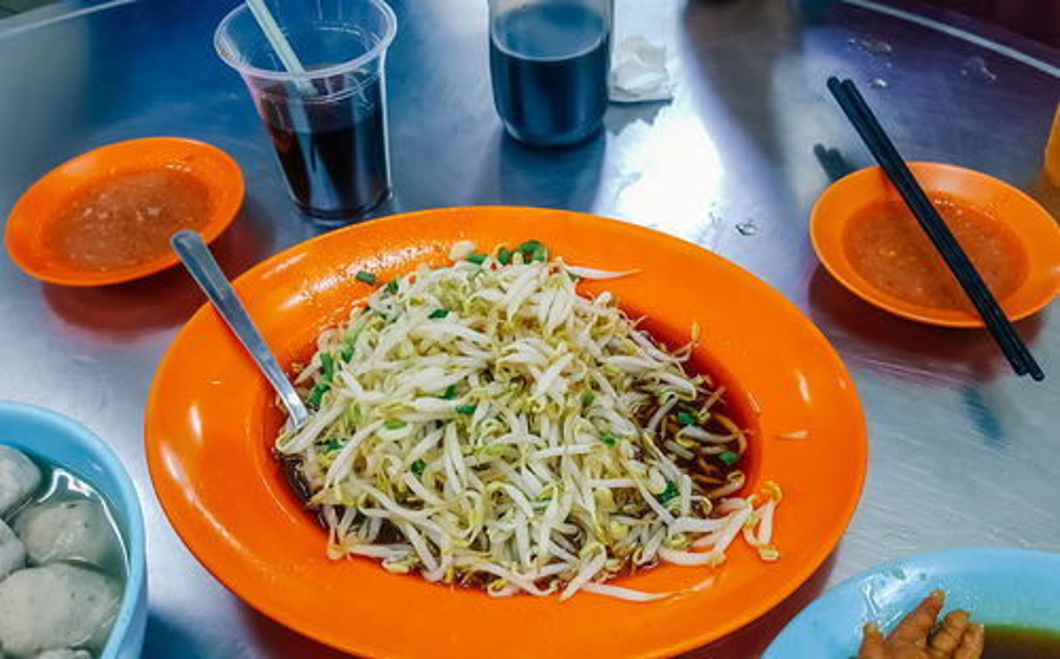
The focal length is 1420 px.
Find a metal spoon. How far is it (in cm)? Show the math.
Pixel: (236, 316)
Edge pixels: (179, 232), (304, 422)
Span in pixels = √((304 - 179)² + (422 - 232)²) = 227 px
Real span ≈ 9.7 cm
Distance from the camera = focal length · real span / span in pixels = 1420 · 9.7 / 227 = 60.7 cm
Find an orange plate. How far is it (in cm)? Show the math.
Pixel: (113, 164)
Edge pixels: (7, 242), (234, 162)
Span in pixels = √((234 - 7)² + (242 - 162)²) = 241 px
Real span ≈ 11.8 cm
Distance from the camera = focal length · real span / span in pixels = 1420 · 11.8 / 241 = 69.5 cm
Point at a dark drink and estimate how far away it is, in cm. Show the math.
Pixel: (331, 149)
Edge pixels: (280, 87), (372, 206)
Span in pixels = √((372 - 280)² + (206 - 87)²) = 150 px
Real span ≈ 7.1 cm
Distance from the camera = focal length · real span / span in pixels = 1420 · 7.1 / 150 = 67.2 cm
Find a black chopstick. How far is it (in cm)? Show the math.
Pixel: (933, 227)
Edge pixels: (834, 77), (1035, 378)
Span in pixels = √((1035 - 834)² + (378 - 77)²) = 362 px
Real span ≈ 16.3 cm
Distance from the camera = focal length · real span / span in pixels = 1420 · 16.3 / 362 = 63.9 cm
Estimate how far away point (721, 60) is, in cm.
80.9
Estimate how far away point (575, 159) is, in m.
0.748
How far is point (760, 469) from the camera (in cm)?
56.4
